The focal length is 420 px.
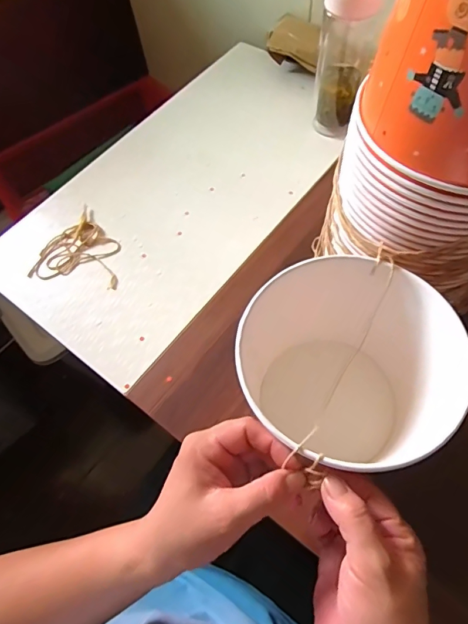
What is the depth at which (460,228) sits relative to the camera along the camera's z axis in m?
0.319

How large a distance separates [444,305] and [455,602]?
0.265 metres

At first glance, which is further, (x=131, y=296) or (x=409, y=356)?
(x=131, y=296)

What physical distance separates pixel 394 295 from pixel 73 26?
1053mm

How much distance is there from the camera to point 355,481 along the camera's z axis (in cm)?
27.2

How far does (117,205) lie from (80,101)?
0.750 meters

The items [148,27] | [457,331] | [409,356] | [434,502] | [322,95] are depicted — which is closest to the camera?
[457,331]

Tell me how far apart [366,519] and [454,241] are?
21.7 cm

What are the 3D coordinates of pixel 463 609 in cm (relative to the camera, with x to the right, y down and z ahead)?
(19.7, 25.6, 36.1)

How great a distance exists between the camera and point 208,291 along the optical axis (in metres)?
0.486

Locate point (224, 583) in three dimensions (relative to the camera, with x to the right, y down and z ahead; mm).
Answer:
(-10, 310, 479)

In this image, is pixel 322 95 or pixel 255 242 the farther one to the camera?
pixel 322 95

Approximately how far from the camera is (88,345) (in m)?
0.462

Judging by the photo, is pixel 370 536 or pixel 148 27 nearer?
pixel 370 536

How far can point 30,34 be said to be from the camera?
0.908 meters

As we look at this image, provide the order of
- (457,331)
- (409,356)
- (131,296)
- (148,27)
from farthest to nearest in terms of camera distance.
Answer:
1. (148,27)
2. (131,296)
3. (409,356)
4. (457,331)

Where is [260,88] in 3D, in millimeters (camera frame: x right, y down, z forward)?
(43, -362, 680)

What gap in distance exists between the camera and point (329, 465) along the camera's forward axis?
0.871 ft

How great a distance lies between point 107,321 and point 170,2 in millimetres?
828

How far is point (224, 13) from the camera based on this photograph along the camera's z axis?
853 mm

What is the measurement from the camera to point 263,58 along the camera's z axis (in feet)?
2.297

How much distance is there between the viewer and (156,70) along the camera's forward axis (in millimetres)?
1058

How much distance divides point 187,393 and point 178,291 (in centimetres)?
12.4
